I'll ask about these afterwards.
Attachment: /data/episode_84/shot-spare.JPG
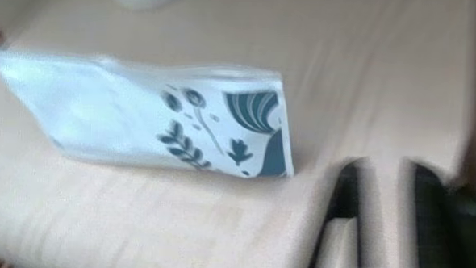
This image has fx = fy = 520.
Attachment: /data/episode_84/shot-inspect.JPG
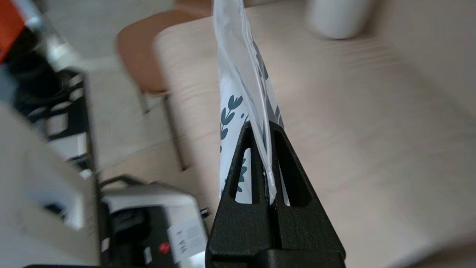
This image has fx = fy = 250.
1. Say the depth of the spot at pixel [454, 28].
approximately 0.325 meters
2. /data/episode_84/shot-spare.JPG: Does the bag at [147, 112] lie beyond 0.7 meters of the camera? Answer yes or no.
no
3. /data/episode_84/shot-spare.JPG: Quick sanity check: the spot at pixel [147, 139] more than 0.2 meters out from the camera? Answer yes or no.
yes
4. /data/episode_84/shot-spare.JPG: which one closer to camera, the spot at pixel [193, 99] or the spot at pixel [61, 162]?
the spot at pixel [193, 99]
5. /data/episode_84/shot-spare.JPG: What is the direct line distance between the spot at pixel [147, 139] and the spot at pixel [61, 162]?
approximately 0.112 meters
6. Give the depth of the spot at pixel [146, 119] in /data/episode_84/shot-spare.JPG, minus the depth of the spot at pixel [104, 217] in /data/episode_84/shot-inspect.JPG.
-0.082 meters
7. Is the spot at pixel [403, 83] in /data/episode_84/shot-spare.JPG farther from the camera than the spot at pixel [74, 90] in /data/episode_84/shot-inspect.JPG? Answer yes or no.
no
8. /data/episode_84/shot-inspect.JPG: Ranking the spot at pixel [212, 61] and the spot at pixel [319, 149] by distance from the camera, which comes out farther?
the spot at pixel [212, 61]
